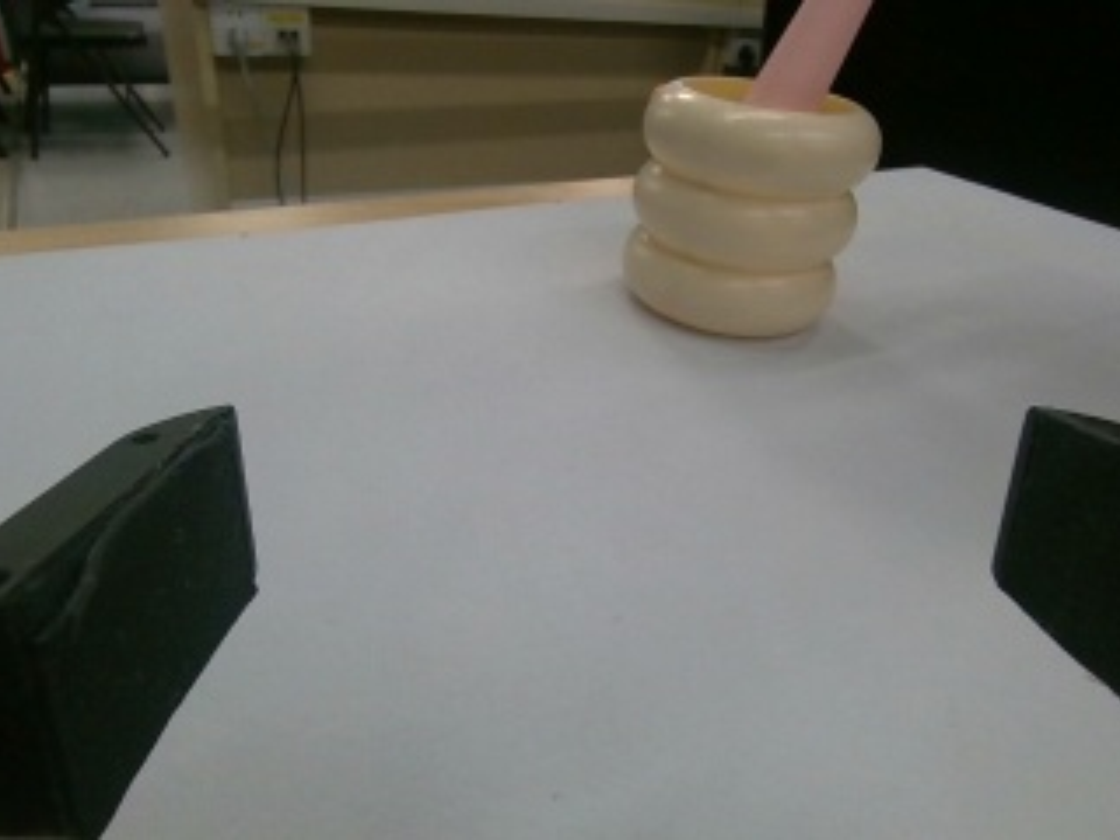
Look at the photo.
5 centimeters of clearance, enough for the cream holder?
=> No.
